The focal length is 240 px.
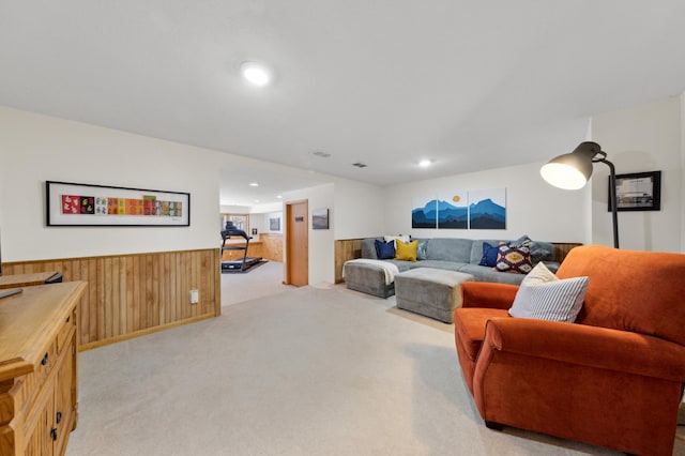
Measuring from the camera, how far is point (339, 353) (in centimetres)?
221

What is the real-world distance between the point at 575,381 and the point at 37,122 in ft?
14.2

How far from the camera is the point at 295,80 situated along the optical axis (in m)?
1.65

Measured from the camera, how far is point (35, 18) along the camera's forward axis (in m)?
1.15

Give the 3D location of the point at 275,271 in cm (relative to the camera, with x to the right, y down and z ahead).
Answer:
(-191, 124, 685)

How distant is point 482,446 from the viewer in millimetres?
1281

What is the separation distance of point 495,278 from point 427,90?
9.12 ft

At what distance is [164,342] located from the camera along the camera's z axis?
8.02 feet

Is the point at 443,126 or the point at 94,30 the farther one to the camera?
the point at 443,126

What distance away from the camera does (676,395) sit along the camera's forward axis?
43.4 inches

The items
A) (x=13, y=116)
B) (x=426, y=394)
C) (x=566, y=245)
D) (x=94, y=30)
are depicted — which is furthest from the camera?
(x=566, y=245)

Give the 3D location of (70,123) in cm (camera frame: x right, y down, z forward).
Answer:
(-257, -99, 226)

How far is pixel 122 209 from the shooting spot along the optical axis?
251 centimetres

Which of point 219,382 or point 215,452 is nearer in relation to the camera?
point 215,452

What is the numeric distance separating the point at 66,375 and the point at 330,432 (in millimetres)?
1460

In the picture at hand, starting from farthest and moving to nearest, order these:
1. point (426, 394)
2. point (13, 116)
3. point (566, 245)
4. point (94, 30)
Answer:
point (566, 245) > point (13, 116) > point (426, 394) > point (94, 30)

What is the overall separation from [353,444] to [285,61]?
2224 mm

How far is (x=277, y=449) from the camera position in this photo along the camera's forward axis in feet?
4.18

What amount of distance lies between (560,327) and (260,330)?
2624 mm

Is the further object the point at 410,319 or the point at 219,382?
the point at 410,319

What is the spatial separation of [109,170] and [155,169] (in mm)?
383

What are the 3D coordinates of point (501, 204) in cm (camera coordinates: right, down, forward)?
(279, -40, 421)

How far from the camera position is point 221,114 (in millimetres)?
2139
